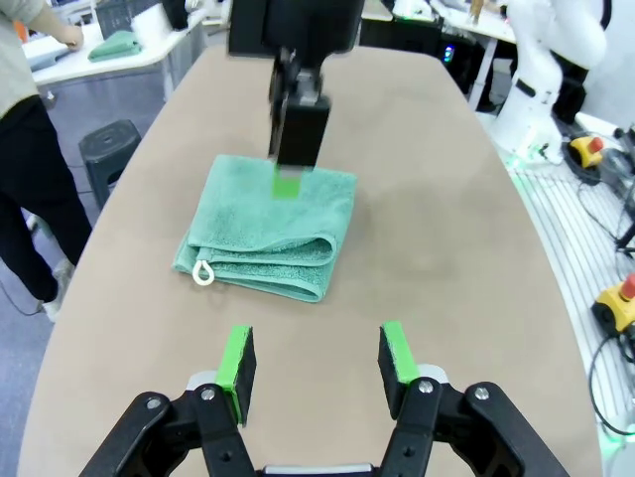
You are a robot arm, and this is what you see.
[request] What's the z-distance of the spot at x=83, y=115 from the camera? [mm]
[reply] About 2210 mm.
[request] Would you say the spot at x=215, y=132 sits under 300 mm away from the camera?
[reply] No.
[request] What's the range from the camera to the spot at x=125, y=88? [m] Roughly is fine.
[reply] About 2.44 m.
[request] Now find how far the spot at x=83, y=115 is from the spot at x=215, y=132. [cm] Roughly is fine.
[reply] About 245 cm.
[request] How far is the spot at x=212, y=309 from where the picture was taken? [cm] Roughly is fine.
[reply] About 35 cm.
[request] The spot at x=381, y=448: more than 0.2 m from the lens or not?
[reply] Yes.
